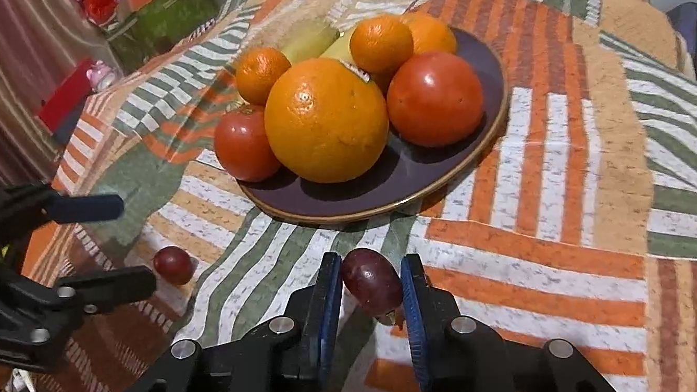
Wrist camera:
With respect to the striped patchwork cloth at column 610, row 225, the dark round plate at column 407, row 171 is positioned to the left in the frame.
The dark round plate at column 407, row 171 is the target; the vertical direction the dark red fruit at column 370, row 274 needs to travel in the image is up.
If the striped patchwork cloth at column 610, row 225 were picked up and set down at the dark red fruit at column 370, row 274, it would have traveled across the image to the left.
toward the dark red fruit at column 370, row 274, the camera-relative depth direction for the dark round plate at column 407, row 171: closer
